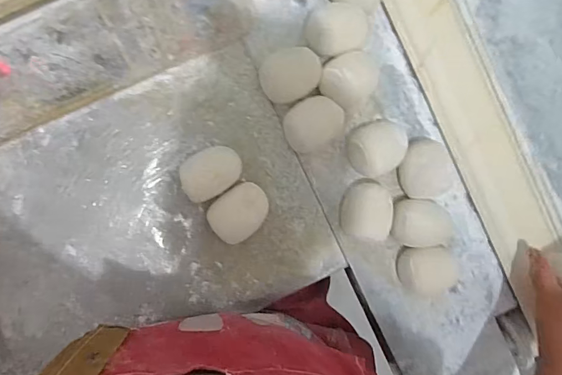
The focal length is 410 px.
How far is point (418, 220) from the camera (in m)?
0.450
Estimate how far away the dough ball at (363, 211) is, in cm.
46.2
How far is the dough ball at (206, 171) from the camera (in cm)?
44.7
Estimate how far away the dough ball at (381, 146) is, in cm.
45.5
